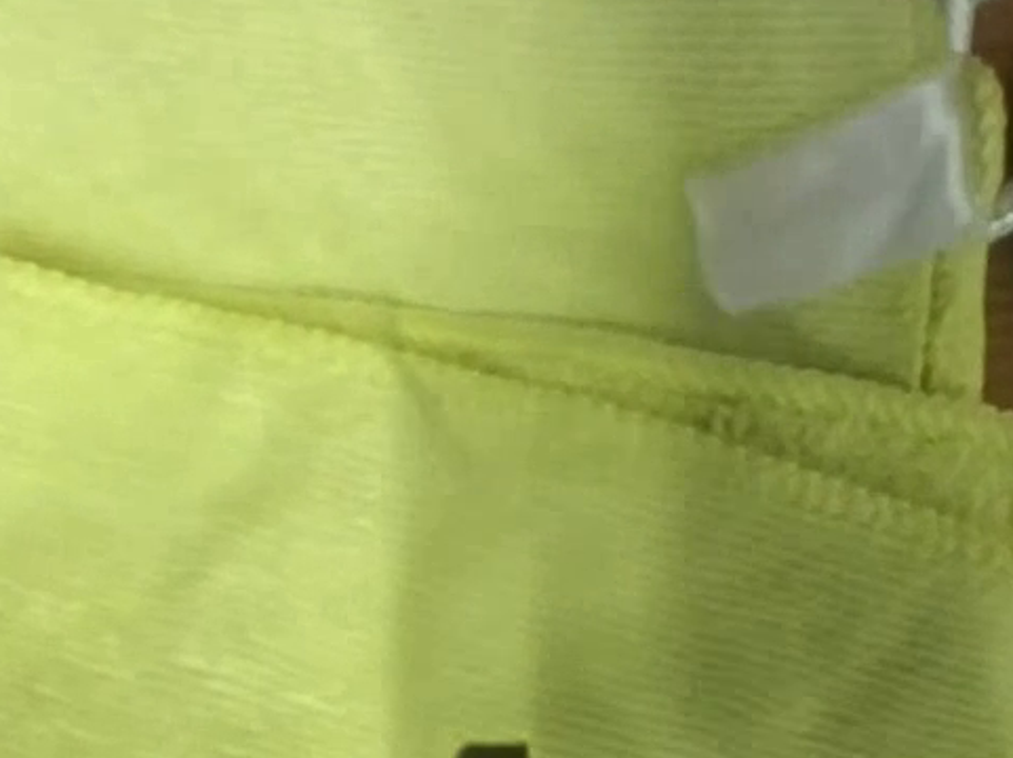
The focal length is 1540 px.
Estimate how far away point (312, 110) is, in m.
0.195
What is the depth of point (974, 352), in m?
0.195
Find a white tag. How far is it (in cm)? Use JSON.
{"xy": [839, 194], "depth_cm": 18.4}
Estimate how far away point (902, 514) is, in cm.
18.4
